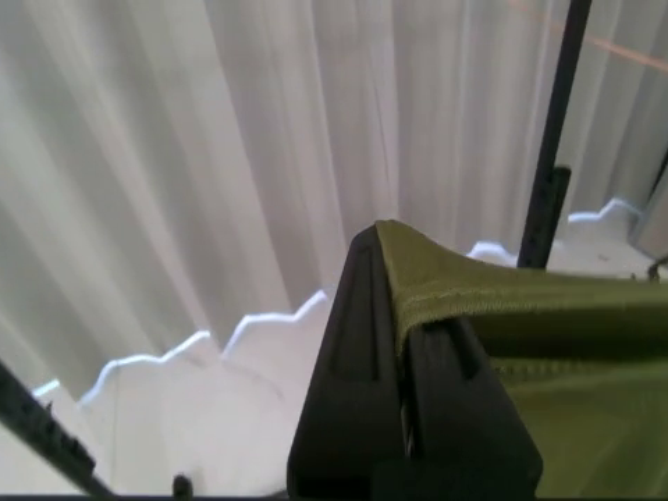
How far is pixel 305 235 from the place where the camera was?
131.2 centimetres

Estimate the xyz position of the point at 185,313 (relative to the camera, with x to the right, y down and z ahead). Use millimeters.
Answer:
(-431, 187, 1334)

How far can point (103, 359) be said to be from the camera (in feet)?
4.394

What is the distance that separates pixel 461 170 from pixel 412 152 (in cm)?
18.3

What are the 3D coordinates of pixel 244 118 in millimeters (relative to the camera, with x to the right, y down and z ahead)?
(-205, -304, 1050)

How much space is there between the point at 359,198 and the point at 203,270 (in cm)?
47.4

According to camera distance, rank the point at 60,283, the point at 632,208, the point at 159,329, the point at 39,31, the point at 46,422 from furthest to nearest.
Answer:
the point at 632,208 → the point at 159,329 → the point at 60,283 → the point at 39,31 → the point at 46,422

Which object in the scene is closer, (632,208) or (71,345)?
(71,345)

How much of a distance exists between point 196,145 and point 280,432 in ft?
2.434

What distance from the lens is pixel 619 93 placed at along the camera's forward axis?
4.387 ft

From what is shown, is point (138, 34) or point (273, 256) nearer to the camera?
point (138, 34)

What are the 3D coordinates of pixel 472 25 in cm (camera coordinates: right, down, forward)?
(34.1, -55.1, 109.1)

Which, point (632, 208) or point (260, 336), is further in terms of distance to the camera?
point (632, 208)

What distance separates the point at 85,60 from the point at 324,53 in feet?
1.596

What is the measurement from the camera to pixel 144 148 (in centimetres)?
101.5

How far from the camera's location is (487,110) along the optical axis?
1.257 metres

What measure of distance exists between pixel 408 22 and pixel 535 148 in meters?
0.564

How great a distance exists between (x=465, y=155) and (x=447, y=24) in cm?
37.1

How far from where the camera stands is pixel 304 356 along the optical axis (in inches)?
52.24

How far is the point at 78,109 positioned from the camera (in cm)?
94.5

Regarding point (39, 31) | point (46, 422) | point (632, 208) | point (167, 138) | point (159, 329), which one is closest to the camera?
point (46, 422)

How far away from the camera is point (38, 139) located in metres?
0.951

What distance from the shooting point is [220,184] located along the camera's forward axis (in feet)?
3.737
